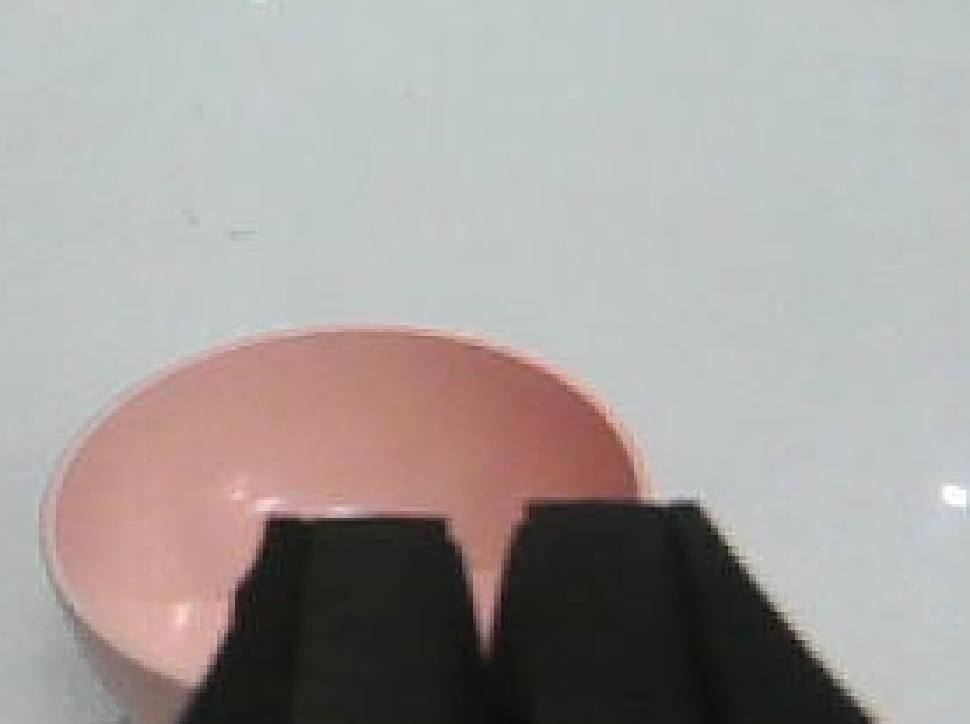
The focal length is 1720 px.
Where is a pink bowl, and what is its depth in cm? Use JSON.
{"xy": [327, 421], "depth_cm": 43.7}
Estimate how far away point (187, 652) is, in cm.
38.9
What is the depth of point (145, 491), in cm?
40.5
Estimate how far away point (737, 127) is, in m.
0.69
